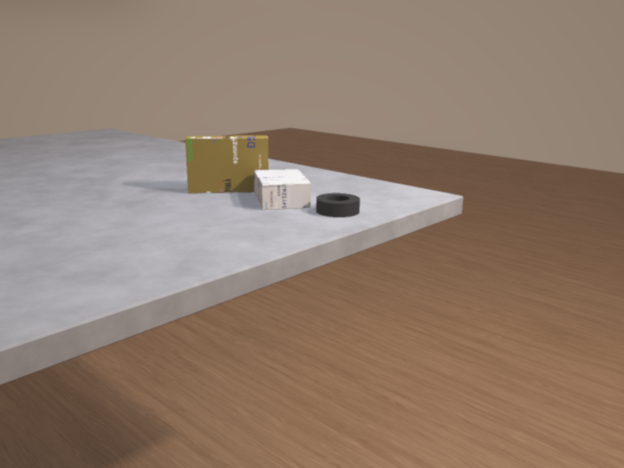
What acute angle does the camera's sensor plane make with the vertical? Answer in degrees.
18
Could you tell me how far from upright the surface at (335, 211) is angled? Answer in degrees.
0
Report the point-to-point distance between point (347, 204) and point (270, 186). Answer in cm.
11.0
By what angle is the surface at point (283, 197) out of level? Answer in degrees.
90
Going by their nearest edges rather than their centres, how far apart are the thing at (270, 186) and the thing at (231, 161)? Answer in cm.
0.5
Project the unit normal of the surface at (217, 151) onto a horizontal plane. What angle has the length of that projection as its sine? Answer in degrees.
90
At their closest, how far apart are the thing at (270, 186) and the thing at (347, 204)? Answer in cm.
1.1
